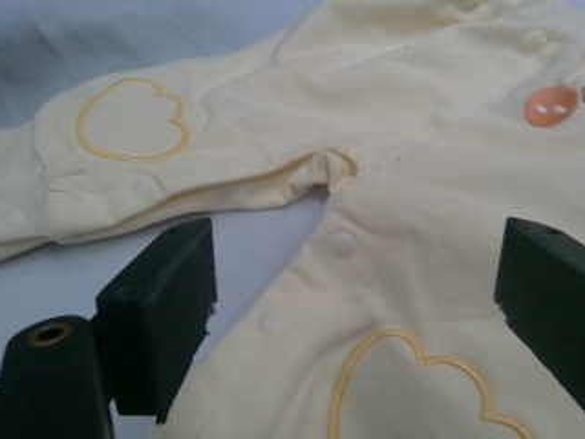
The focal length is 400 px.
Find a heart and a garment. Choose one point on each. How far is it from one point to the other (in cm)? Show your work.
Heart: pixel (132, 128), depth ≈ 21.7 cm
Garment: pixel (472, 114), depth ≈ 22.8 cm
Offset across the image ≈ 19.1 cm
Depth offset = 22.8 - 21.7 = 1.1 cm
Distance = sqrt(offset across the image^2 + depth offset^2) = sqrt(19.1^2 + 1.1^2) = 19.1 cm
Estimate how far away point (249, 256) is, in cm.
18.2
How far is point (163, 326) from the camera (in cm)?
7.0
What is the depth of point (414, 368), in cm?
14.1
